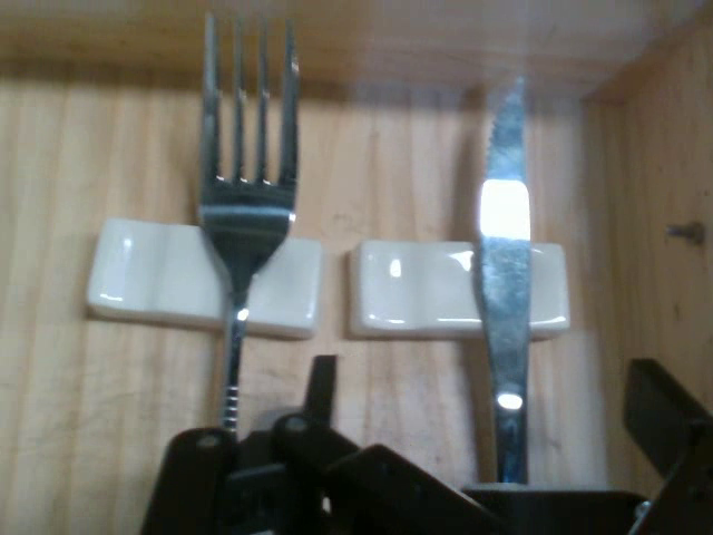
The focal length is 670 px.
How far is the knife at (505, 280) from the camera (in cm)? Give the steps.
Physical size ≈ 1.9 cm
Edges: (476, 280), (529, 280)
Apparent size = 529 - 476 = 53 px
Distance = focal length · physical size / apparent size = 670 · 1.9 / 53 = 24.0 cm
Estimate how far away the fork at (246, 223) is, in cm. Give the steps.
Physical size ≈ 2.9 cm
Edges: (200, 222), (289, 225)
Apparent size = √((289 - 200)² + (225 - 222)²) = 89 px
Distance = focal length · physical size / apparent size = 670 · 2.9 / 89 = 21.8 cm
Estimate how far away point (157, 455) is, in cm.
22.5
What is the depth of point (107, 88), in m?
0.253
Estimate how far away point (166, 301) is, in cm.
22.2
